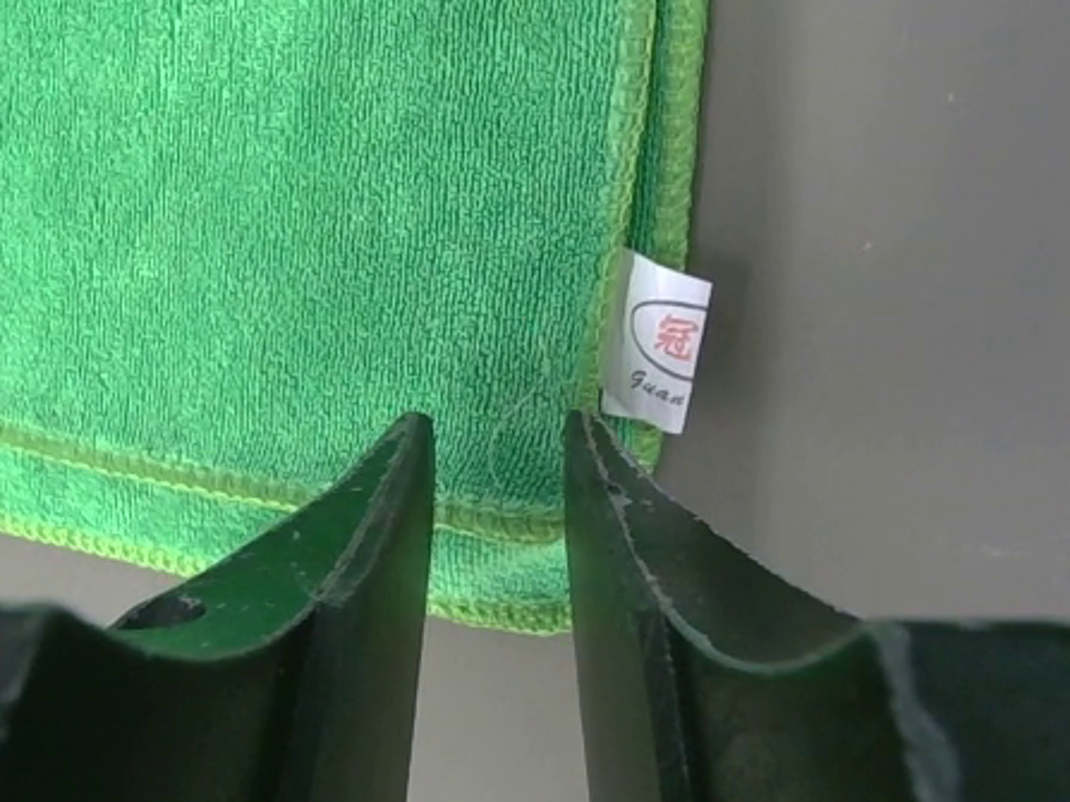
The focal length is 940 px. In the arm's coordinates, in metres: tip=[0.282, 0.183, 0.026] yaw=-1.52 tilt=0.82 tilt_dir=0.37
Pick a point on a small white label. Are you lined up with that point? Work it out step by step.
Small white label: at (661, 307)
Spot straight below the gripper: (515, 420)
Error right in the image: about 0.025 m
Error up in the image: about 0.020 m
Image right, in the arm's axes = (cos(yaw), sin(yaw)) = (cos(-1.52), sin(-1.52)) = (0.051, -0.999)
Image up, in the arm's axes = (-sin(yaw), cos(yaw)) = (0.999, 0.051)
Move = error right * image right + error up * image up = 0.025 * (0.051, -0.999) + 0.020 * (0.999, 0.051) = (0.021, -0.024) m
Target = tip + move = (0.282, 0.183) + (0.021, -0.024) = (0.303, 0.159) m
Length of the move = sqrt(0.021^2 + (-0.024)^2) = 0.032 m
Lined up (within 0.02 m)? 0.032 >= 0.02, so no
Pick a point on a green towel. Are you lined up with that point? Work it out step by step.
Green towel: at (226, 75)
Spot straight below the gripper: (515, 420)
Error right in the image: about -0.053 m
Error up in the image: about 0.058 m
Image right, in the arm's axes = (cos(yaw), sin(yaw)) = (cos(-1.52), sin(-1.52)) = (0.051, -0.999)
Image up, in the arm's axes = (-sin(yaw), cos(yaw)) = (0.999, 0.051)
Move = error right * image right + error up * image up = -0.053 * (0.051, -0.999) + 0.058 * (0.999, 0.051) = (0.055, 0.056) m
Target = tip + move = (0.282, 0.183) + (0.055, 0.056) = (0.337, 0.239) m
Length of the move = sqrt(0.055^2 + 0.056^2) = 0.078 m
Lined up (within 0.02 m)? 0.078 >= 0.02, so no
